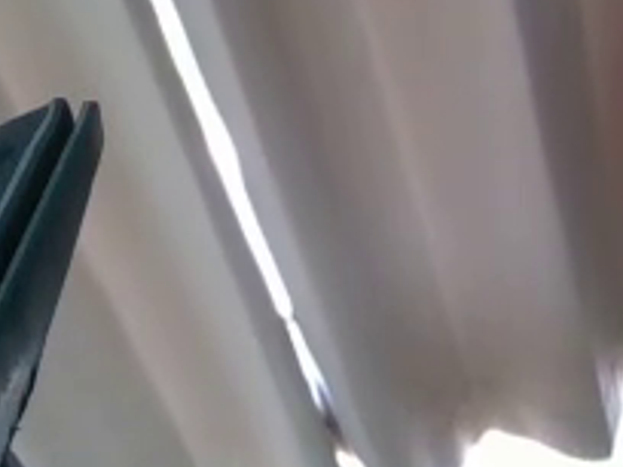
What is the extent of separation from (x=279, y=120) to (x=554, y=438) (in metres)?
0.38

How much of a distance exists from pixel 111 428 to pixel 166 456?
50 mm

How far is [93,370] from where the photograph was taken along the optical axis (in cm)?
68.1

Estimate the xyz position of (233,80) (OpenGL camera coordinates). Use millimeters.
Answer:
(-40, 84, -541)

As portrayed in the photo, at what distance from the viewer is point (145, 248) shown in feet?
1.99

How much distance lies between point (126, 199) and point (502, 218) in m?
0.24

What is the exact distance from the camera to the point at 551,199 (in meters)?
0.64

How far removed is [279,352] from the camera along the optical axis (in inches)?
26.40

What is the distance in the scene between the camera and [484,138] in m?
0.60

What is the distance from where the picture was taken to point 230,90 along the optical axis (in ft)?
1.78

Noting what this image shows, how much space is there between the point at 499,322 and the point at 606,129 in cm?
16.0

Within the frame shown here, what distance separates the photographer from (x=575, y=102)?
1.961 feet

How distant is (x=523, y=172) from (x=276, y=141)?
16.2cm

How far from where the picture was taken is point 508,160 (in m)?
0.61

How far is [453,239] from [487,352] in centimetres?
11.7

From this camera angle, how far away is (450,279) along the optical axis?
2.213ft

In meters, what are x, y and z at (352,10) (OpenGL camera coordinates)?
(0.023, 0.121, -0.531)

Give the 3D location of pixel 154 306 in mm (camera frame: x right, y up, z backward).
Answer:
(-96, -44, -638)
